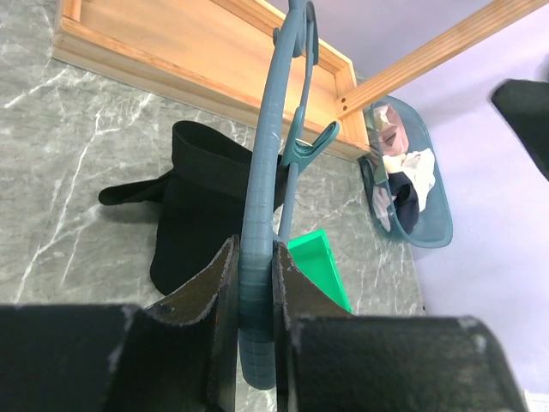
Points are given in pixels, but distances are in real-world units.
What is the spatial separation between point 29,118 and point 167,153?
0.151 meters

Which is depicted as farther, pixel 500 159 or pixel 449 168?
pixel 449 168

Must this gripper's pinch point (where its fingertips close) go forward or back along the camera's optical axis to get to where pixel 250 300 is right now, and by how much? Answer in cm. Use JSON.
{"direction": "back", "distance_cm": 3.1}

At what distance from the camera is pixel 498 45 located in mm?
771

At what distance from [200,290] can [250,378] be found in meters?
0.052

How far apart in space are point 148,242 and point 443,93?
2.689ft

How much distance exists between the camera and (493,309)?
74.4 centimetres

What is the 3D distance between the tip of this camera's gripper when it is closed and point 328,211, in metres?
0.508

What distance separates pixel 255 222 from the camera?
0.126 m

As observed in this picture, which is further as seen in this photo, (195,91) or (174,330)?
(195,91)

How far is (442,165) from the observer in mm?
850

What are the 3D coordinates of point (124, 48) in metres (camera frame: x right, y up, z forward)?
(-0.170, 0.182, 0.380)

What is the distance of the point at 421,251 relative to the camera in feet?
2.867

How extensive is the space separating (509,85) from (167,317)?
23.3 centimetres

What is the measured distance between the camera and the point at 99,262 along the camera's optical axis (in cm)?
35.1

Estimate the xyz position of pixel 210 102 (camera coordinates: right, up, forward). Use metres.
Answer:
(-0.091, 0.153, 0.485)

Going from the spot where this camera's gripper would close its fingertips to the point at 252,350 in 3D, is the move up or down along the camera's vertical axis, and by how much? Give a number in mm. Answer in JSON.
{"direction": "down", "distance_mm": 33}

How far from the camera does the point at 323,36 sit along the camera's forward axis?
773 millimetres

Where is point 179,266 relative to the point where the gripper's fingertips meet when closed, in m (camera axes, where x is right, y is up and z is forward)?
(-0.094, -0.044, 0.208)

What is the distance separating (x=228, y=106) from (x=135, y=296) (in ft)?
0.967

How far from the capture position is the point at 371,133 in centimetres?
72.8

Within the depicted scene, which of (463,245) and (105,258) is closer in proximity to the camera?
(105,258)

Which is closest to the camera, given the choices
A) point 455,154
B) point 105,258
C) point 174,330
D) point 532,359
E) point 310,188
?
point 174,330

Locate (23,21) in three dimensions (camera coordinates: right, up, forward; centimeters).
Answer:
(-27.4, 20.5, 36.5)

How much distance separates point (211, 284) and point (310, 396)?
6.6cm

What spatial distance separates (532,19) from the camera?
28.63 inches

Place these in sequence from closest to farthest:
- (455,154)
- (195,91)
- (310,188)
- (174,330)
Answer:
(174,330) < (195,91) < (310,188) < (455,154)
